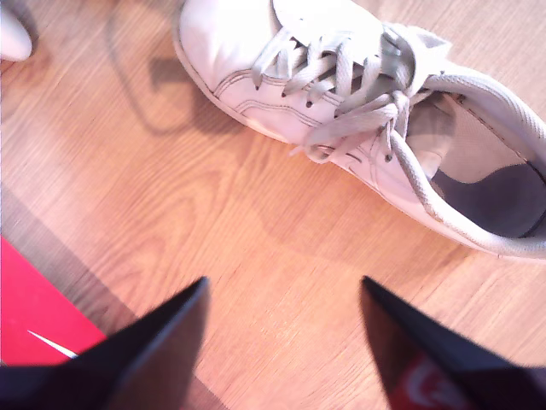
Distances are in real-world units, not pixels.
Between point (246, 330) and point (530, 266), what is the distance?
8.51 inches

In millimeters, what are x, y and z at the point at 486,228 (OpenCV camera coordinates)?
(140, 16, 262)

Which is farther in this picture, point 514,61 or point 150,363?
point 514,61

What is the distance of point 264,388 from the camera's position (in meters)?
0.303

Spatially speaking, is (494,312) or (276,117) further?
(494,312)

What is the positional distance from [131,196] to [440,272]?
23.7cm

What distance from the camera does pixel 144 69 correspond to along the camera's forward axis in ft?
0.924

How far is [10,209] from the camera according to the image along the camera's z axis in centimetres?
29.6

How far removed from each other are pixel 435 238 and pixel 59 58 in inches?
12.00

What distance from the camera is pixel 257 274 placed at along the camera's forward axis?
294mm

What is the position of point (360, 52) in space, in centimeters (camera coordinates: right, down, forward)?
(4.3, -8.0, 20.4)

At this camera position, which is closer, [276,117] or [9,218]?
[276,117]

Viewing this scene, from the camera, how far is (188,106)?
0.283m

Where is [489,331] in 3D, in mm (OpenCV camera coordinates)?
(159, 96, 294)

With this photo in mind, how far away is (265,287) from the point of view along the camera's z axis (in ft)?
0.967

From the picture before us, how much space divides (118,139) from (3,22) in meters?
0.101

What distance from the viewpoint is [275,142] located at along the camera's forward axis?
0.284m

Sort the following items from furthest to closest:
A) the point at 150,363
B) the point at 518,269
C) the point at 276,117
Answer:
1. the point at 518,269
2. the point at 276,117
3. the point at 150,363

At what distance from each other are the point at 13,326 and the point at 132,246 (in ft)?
0.303

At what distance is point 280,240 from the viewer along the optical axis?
0.291 meters

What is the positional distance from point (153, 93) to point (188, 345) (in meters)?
0.223

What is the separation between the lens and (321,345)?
298 mm

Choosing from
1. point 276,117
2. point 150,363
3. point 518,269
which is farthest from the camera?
point 518,269
